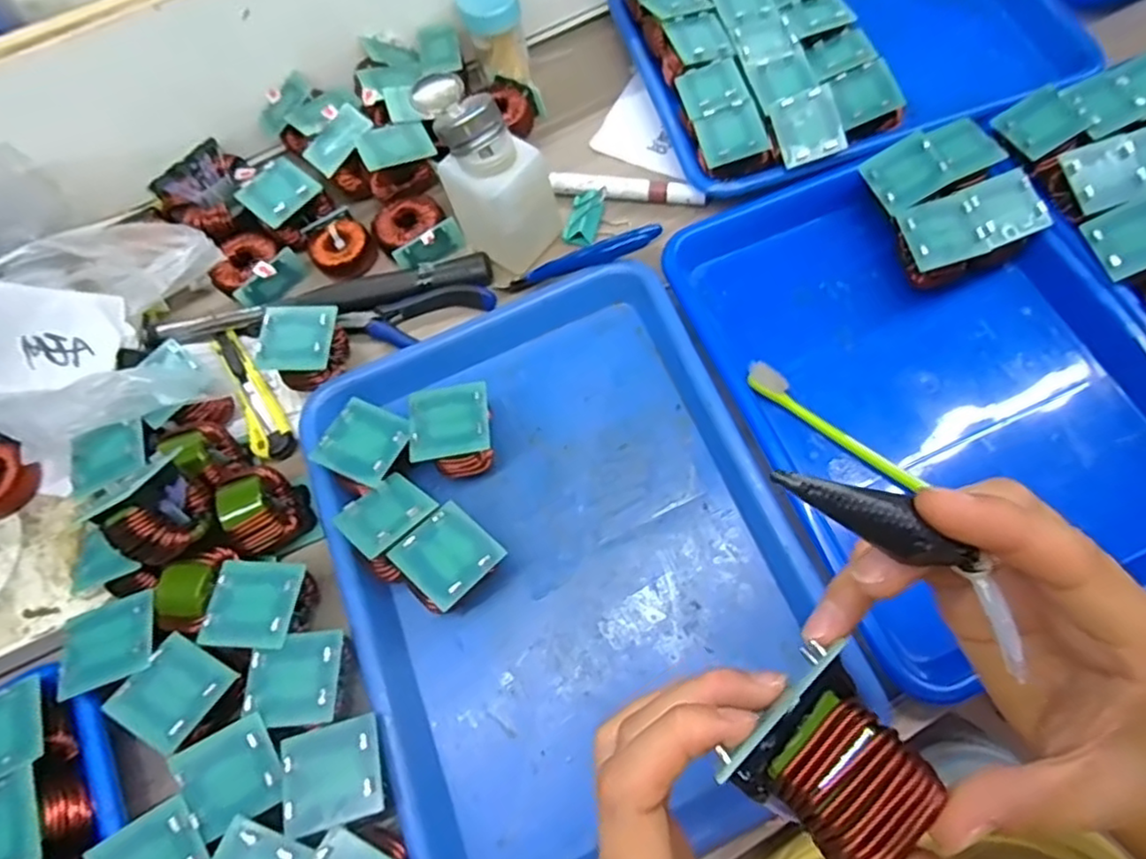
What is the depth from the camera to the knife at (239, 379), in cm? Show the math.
Edge pixels: (233, 330), (277, 460)
Real span parallel to the image plane ≈ 9.2 cm
Span in the image = √((277 - 233)² + (460 - 330)²) = 137 px
Focal length ≈ 650 px
Depth = focal length × real span / span in the image = 650 × 9.2 / 137 = 43.6 cm
